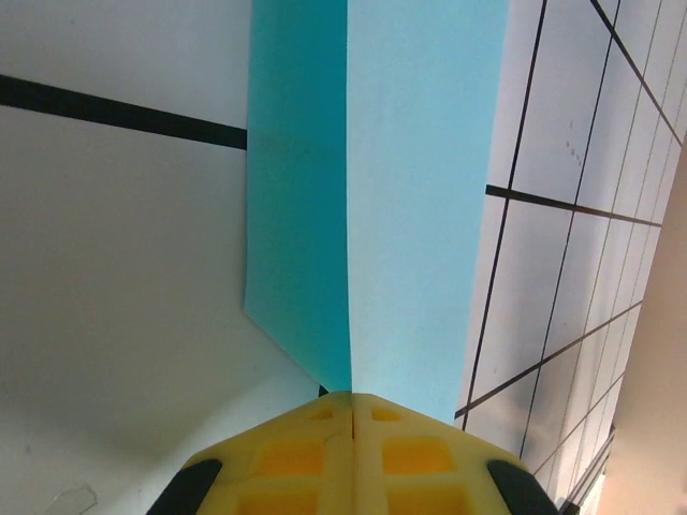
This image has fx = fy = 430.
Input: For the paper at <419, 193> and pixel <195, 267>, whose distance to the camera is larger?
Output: the paper at <419, 193>
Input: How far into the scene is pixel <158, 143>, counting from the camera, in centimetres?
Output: ~7 centimetres
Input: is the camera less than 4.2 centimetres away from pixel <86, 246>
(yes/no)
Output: no
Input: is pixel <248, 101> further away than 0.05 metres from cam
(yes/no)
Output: yes
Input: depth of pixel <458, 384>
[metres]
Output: ~0.18 metres
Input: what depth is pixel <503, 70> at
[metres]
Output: ~0.16 metres
